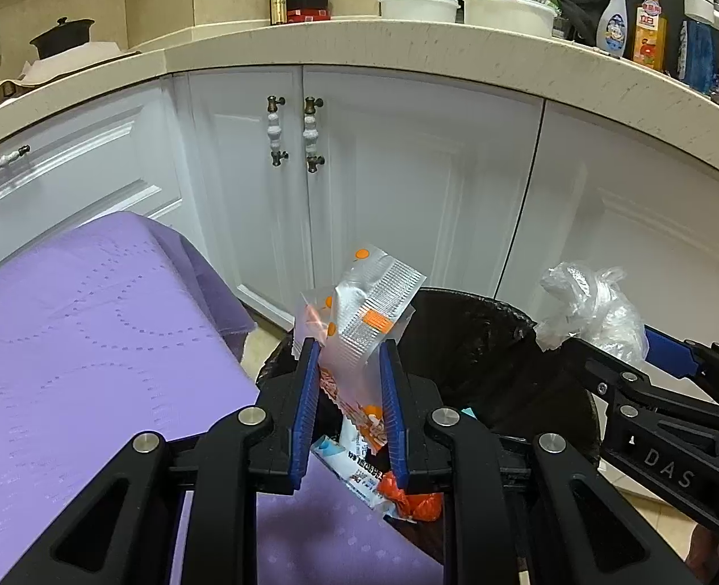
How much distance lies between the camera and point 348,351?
4.91 inches

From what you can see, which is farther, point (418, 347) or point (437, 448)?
point (418, 347)

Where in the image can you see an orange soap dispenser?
(649, 28)

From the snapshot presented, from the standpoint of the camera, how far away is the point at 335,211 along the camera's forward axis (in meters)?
0.560

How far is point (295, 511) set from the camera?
0.126 meters

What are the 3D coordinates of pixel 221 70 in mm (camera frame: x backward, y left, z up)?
(-506, 252, 399)

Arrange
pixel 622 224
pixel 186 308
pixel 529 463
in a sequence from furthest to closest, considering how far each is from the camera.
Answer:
pixel 622 224, pixel 186 308, pixel 529 463

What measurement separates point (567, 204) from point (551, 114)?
0.344ft

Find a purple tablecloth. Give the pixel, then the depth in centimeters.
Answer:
(66, 381), 15.5 centimeters

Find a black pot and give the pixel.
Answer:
[62, 37]

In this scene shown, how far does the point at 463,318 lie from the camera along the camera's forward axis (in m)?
0.344

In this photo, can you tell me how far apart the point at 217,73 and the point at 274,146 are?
215 millimetres

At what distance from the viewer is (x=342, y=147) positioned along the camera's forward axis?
479 millimetres

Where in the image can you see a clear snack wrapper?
(367,312)

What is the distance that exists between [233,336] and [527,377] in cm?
44.0

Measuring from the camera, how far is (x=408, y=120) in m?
0.398

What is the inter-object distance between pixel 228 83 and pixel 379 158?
33.5 centimetres

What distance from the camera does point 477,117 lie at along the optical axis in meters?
0.347

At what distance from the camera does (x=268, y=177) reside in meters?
0.601

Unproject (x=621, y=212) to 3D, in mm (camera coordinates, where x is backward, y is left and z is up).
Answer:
(-302, -293, 81)

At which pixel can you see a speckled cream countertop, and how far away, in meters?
(464, 51), 0.283 meters

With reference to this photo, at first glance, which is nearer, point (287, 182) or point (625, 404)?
point (625, 404)
